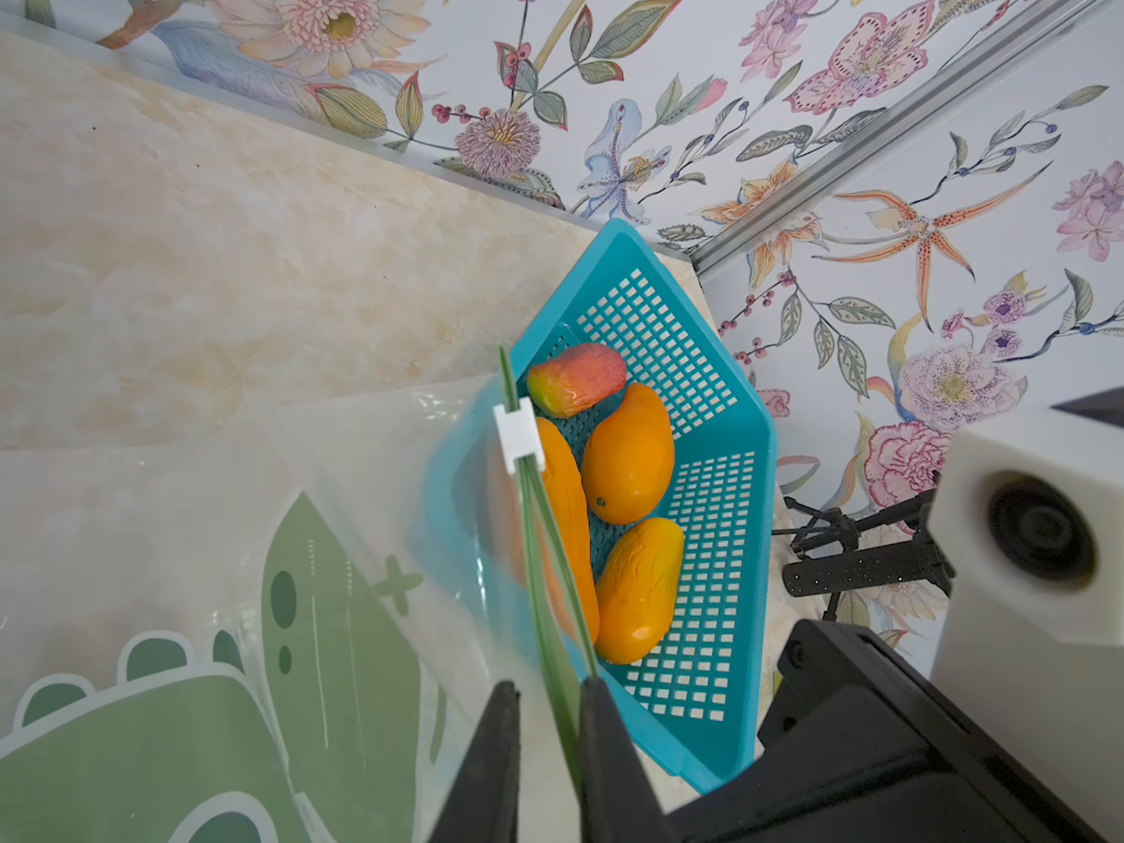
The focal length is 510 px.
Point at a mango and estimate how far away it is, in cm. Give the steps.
Location: (582, 376)
Edges: (563, 352), (591, 407)
Apparent size = sqrt((591 - 563)^2 + (407 - 352)^2) = 62 px
Actual size ≈ 5.0 cm
Distance from the camera = focal length * actual size / apparent size = 510 * 5.0 / 62 = 41.1 cm
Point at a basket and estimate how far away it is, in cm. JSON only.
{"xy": [684, 693], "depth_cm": 35.9}
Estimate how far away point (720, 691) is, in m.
0.35
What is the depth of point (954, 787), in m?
0.10
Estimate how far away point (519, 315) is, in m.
0.48
